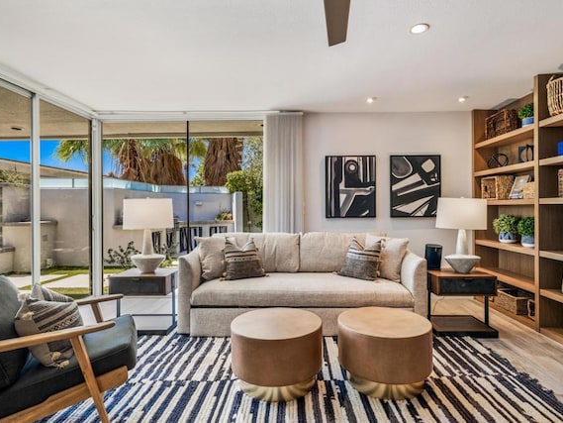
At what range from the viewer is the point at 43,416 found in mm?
1629

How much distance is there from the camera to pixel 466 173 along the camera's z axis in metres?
4.30

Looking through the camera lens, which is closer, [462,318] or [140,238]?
[462,318]

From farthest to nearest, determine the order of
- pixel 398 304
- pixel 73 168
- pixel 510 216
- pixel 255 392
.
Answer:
1. pixel 73 168
2. pixel 510 216
3. pixel 398 304
4. pixel 255 392

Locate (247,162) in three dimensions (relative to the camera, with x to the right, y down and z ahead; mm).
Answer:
(-488, -709, 4761)

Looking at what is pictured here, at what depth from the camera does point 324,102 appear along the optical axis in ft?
13.0

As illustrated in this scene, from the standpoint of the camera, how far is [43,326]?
1.77 meters

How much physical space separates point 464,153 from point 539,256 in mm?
1719

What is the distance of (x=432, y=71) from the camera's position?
3028 millimetres

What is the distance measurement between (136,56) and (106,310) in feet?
9.56

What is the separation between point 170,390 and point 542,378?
8.53ft

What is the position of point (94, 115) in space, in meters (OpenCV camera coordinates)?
(-2.53, -1.30, 4.50)

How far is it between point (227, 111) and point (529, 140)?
147 inches

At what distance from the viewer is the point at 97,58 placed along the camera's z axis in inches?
113

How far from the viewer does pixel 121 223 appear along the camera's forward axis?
4.88 meters

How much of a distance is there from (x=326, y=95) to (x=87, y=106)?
120 inches

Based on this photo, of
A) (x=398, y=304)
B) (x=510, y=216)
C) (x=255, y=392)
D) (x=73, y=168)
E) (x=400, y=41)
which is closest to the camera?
(x=255, y=392)

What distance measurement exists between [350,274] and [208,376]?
1.64 meters

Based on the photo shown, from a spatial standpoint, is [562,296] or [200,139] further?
[200,139]

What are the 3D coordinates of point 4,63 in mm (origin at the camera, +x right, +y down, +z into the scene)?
(-2453, -1308, 2974)

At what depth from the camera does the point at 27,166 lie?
11.6 feet

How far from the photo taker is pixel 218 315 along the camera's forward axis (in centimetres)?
308

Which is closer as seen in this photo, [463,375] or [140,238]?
[463,375]
